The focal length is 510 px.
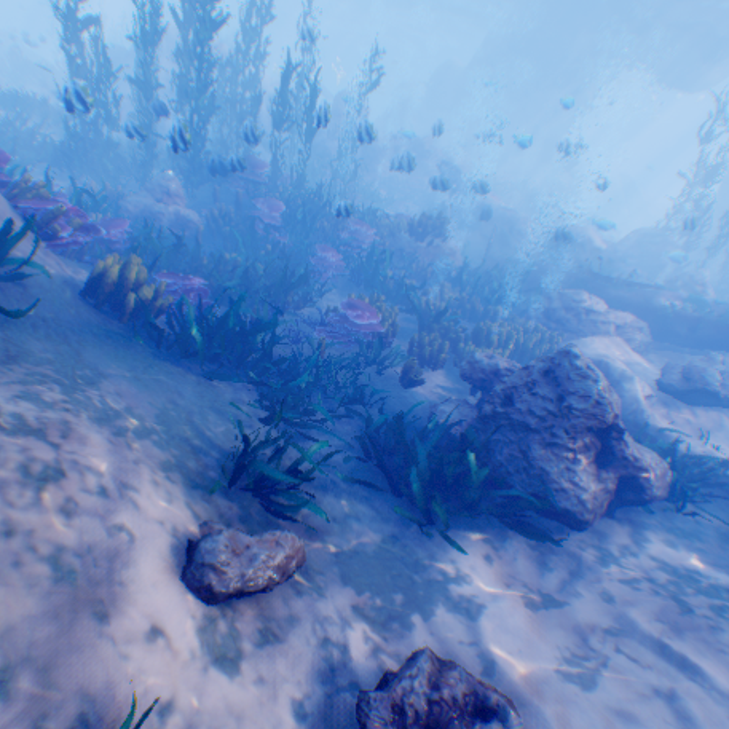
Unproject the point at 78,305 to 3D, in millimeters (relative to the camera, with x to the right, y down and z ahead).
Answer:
(-4093, -834, 7050)

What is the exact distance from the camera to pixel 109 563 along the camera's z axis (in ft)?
11.3

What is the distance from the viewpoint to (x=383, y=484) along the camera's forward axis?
272 inches

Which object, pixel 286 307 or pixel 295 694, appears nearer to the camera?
pixel 295 694

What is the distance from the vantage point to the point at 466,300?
14.4 meters

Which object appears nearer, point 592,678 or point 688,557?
point 592,678

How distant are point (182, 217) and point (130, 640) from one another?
1195 cm

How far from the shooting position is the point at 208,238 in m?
14.0

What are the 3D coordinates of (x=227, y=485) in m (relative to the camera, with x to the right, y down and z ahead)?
(-1.51, 1.32, 5.41)

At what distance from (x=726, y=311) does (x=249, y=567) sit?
45.0 ft

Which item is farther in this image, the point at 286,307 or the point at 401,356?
the point at 286,307

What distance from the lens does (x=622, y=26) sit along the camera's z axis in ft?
108

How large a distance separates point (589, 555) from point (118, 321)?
711 centimetres

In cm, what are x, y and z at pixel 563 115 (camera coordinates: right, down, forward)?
(1409, -1773, 3835)

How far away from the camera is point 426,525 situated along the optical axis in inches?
251

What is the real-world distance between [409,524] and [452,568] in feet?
2.56

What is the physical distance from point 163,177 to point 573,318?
11.4 meters

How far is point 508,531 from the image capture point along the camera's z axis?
6560 millimetres

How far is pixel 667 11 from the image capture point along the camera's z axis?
3032 centimetres

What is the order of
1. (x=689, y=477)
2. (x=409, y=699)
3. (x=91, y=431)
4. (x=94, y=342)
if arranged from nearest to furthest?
(x=409, y=699) < (x=91, y=431) < (x=94, y=342) < (x=689, y=477)

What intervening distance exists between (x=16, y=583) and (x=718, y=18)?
39321mm

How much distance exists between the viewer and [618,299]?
583 inches

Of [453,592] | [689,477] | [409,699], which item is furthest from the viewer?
[689,477]
